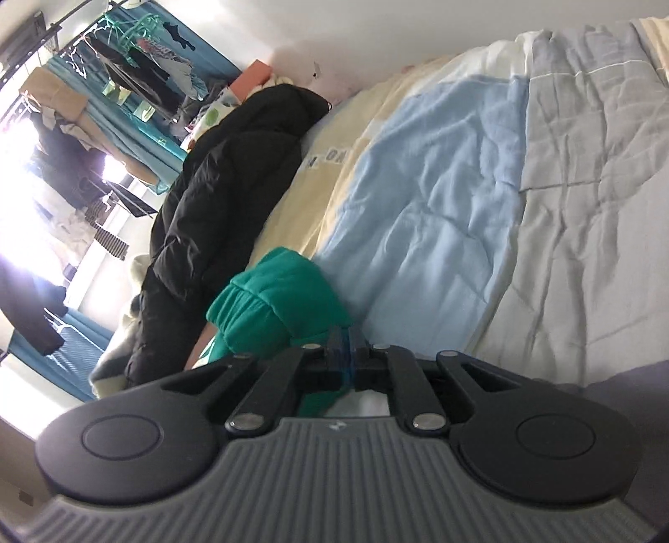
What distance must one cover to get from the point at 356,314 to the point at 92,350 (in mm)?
1801

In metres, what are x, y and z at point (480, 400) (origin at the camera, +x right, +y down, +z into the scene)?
(0.032, 0.032, 0.061)

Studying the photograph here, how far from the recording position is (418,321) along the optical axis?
183 millimetres

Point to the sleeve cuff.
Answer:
[272,309]

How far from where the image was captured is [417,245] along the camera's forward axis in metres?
0.217

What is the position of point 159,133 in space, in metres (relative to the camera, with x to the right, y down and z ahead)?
(-0.896, -0.638, 1.245)

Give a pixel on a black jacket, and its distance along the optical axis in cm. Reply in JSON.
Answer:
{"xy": [225, 200], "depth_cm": 43.2}

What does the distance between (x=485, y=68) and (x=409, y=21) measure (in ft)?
3.900

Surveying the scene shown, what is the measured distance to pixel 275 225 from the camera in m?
0.431

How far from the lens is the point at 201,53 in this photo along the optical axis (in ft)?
4.673

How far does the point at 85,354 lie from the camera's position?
1.187 metres

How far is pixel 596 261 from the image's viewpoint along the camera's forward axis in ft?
0.370

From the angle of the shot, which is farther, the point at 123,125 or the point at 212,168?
the point at 123,125

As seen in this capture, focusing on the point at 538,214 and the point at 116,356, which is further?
the point at 116,356

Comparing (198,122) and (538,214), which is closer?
(538,214)

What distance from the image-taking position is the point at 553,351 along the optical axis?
11.0 centimetres

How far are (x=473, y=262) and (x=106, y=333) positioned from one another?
222.9cm

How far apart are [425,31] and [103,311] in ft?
8.404

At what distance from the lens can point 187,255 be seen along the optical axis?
0.420m
